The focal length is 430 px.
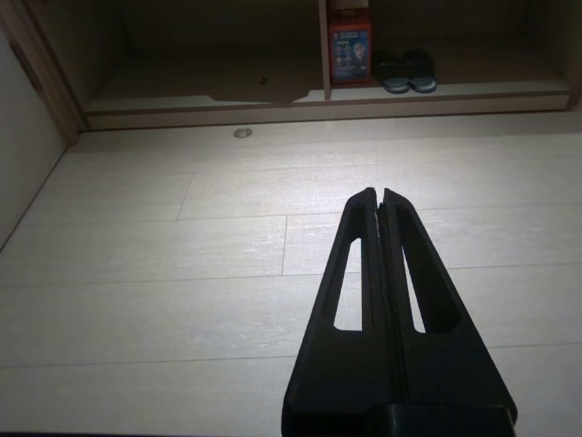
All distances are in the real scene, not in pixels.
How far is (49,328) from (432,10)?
160.4cm

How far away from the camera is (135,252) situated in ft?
3.516

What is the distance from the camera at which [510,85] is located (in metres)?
1.322

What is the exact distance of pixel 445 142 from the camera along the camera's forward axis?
125.5 cm

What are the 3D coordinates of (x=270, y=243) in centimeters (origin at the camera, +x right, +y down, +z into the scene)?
(-4.7, 5.9, 103.7)

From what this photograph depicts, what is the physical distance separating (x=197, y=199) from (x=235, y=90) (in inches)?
18.74

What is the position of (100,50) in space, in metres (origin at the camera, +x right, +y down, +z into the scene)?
(-0.658, -0.586, 1.567)

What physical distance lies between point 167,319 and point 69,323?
21.0cm

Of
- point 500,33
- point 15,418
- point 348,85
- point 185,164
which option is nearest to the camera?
point 15,418

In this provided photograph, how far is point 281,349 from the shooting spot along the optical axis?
82.7 centimetres

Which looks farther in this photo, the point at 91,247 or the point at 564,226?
the point at 91,247

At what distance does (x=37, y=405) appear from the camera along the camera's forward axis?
82.1 centimetres

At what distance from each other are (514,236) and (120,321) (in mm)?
899

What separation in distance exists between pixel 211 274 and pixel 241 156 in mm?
449

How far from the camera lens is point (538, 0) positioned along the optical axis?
1449mm

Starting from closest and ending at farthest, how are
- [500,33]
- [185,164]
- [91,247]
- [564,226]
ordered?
1. [564,226]
2. [91,247]
3. [185,164]
4. [500,33]

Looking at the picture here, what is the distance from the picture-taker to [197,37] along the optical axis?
1748mm

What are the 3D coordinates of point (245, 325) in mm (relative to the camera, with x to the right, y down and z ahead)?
(-88, 216, 877)

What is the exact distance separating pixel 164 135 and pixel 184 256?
22.07 inches

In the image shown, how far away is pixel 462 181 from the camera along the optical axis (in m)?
1.117

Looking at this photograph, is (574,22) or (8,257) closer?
(8,257)

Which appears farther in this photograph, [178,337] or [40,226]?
[40,226]

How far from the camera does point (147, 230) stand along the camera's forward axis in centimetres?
112.0
